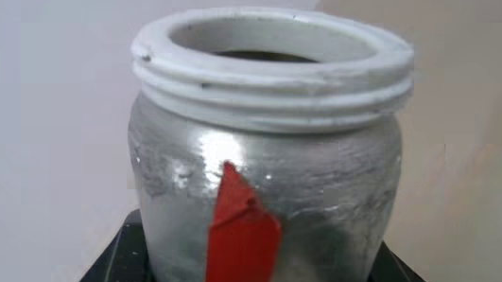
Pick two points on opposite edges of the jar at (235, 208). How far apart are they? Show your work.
True size ≈ 4.1 cm
Edges: (139, 205), (391, 213)
Apparent size = √((391 − 139)² + (213 − 205)²) = 252 px
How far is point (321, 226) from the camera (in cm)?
5.6
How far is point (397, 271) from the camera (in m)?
0.068
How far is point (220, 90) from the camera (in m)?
0.051
